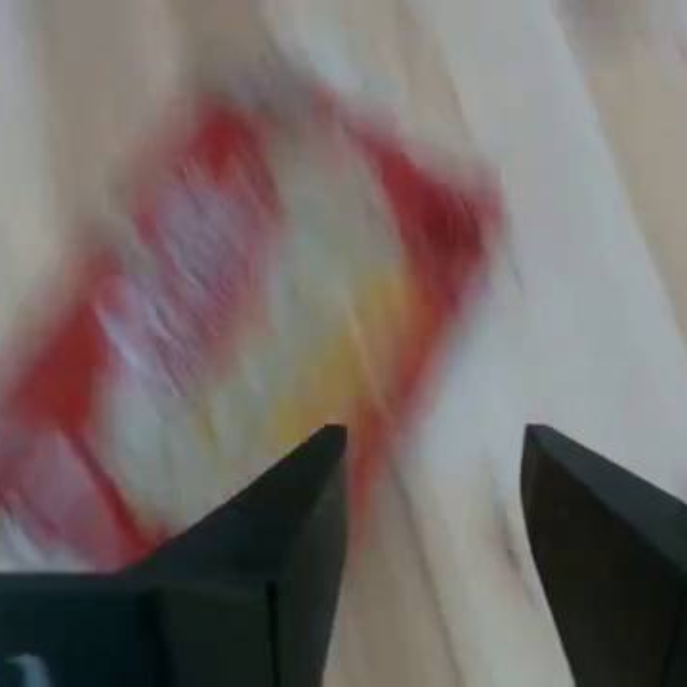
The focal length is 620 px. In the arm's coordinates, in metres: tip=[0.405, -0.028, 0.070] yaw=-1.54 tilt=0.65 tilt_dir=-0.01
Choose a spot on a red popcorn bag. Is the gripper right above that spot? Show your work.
Red popcorn bag: pixel (266, 296)
Spot straight below the gripper: (410, 481)
Gap right in the picture ≈ -0.043 m
Gap up in the picture ≈ 0.054 m
Picture right, in the arm's axes = (cos(yaw), sin(yaw)) = (cos(-1.54), sin(-1.54)) = (0.031, -1.000)
Picture up, in the arm's axes = (-sin(yaw), cos(yaw)) = (1.000, 0.031)
Move = gap right × picture right + gap up × picture up = -0.043 × (0.031, -1.000) + 0.054 × (1.000, 0.031) = (0.053, 0.045) m
Goal = tip + move = (0.405, -0.028) + (0.053, 0.045) = (0.458, 0.017) m
Length of the move = √(0.053² + 0.045²) = 0.070 m
Lined up (within 0.02 m)? 0.070 ≥ 0.02, so no
